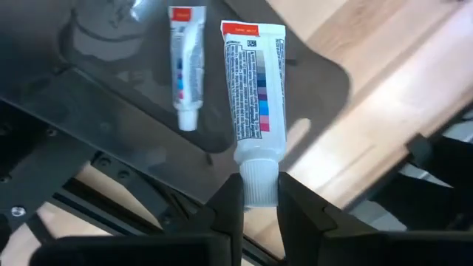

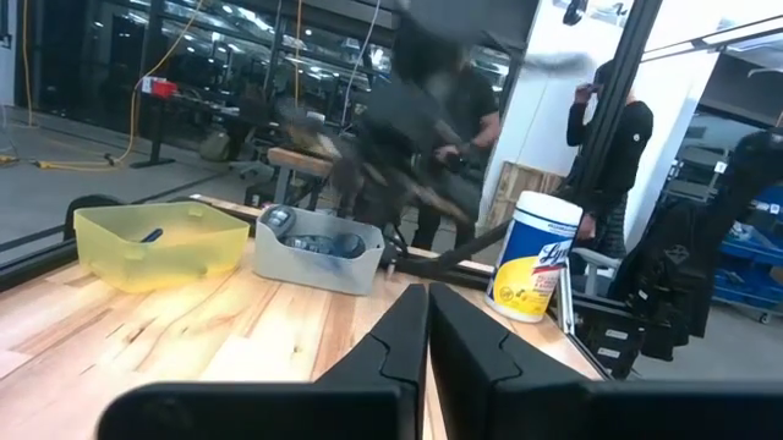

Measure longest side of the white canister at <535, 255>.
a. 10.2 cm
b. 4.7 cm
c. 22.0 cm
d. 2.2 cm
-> c
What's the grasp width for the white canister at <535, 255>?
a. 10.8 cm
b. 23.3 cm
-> a
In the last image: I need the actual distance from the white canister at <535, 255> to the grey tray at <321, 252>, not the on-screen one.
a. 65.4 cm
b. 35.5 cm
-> b
